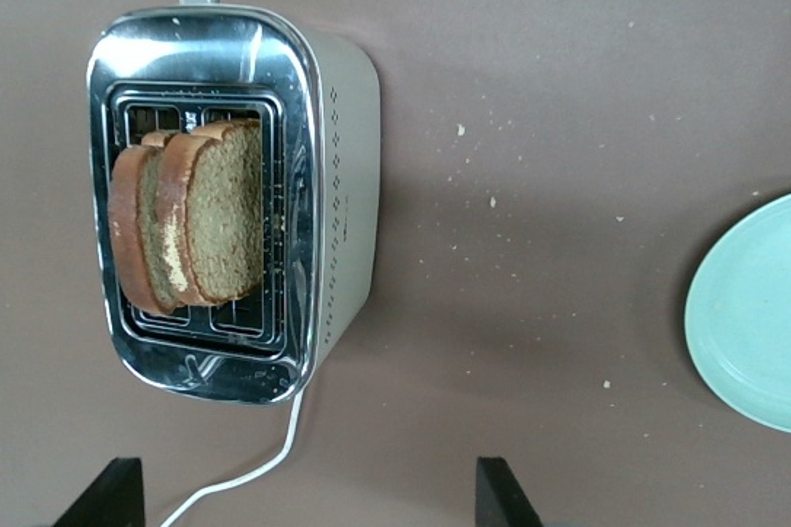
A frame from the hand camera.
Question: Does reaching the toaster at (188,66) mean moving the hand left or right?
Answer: Left

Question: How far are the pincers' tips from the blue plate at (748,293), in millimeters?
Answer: 421 millimeters

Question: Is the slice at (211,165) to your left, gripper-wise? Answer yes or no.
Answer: Yes

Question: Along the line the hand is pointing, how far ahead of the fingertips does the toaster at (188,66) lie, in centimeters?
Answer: 16.9 centimeters

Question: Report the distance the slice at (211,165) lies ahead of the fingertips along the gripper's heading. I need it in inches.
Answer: 6.2 inches

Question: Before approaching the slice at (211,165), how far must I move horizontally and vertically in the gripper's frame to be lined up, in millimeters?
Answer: 65 millimeters to the left, 99 millimeters up

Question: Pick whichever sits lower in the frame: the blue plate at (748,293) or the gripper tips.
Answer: The gripper tips

